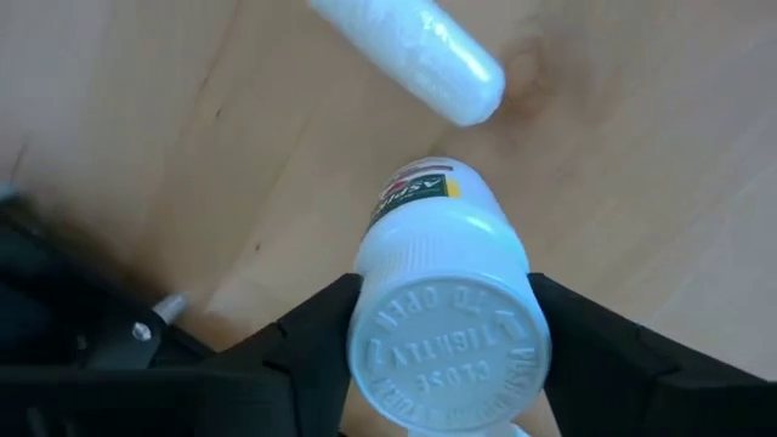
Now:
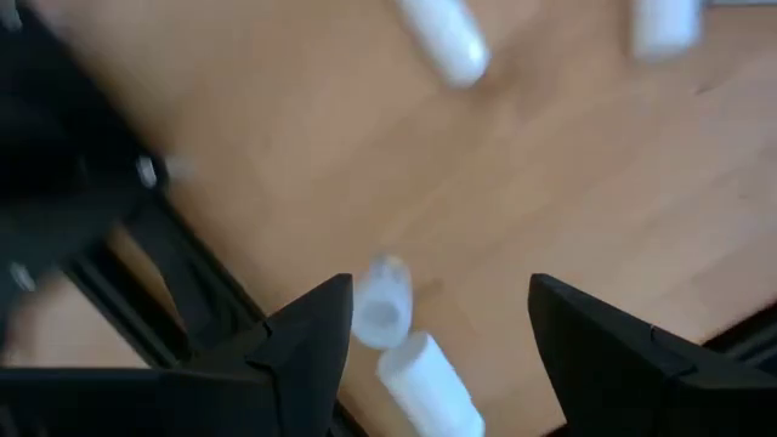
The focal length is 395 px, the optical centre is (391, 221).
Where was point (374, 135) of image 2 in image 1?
hidden
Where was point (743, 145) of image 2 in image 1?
out of view
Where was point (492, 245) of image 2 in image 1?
hidden
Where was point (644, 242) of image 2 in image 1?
out of view
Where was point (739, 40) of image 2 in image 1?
out of view
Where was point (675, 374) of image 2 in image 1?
on the gripper
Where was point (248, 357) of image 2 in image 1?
on the gripper
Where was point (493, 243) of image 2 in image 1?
hidden
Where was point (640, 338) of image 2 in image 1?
on the gripper
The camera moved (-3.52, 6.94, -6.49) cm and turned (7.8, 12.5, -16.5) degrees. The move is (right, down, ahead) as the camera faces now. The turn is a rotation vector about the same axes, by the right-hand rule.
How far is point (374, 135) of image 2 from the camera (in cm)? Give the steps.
In image 1: hidden, so can't triangulate
Depth by eye ≈ 20.7 cm
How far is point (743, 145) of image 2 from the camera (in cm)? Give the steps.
In image 1: out of view, so can't triangulate
Depth by eye ≈ 21.5 cm
